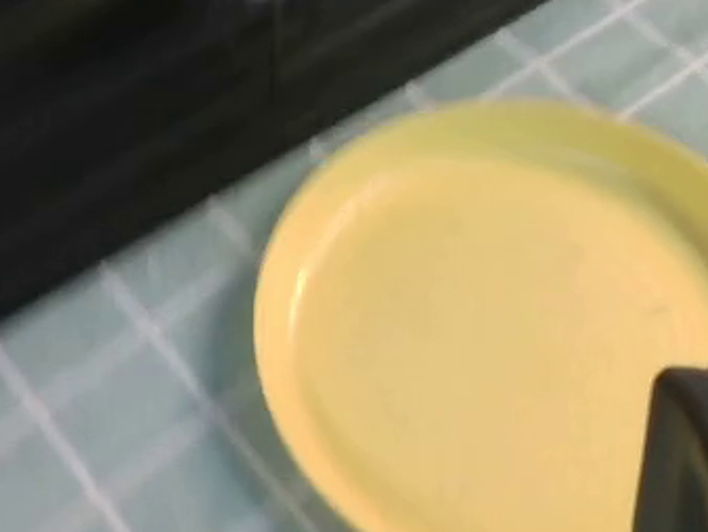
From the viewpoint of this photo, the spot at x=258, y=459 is 43.6 cm away.
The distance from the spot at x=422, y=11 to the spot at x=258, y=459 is 20.0 cm.
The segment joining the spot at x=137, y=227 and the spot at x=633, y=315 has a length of 18.1 cm.
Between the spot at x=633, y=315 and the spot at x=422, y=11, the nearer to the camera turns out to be the spot at x=633, y=315.
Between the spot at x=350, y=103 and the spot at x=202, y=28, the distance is 7.0 cm.
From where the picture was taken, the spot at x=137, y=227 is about 47.0 cm away.
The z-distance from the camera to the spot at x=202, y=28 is 51.4 cm.
